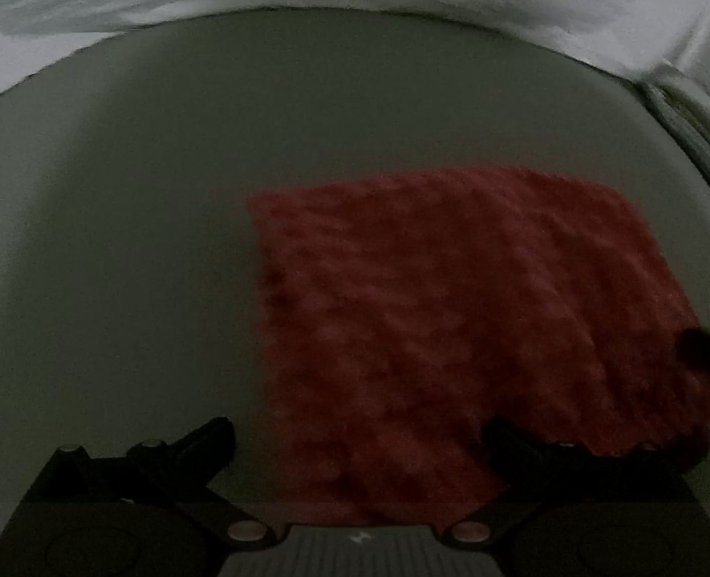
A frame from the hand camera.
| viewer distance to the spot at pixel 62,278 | 21.1 cm. |
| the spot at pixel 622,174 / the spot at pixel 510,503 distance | 36.9 cm. |
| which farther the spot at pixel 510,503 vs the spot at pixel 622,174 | The spot at pixel 622,174. |
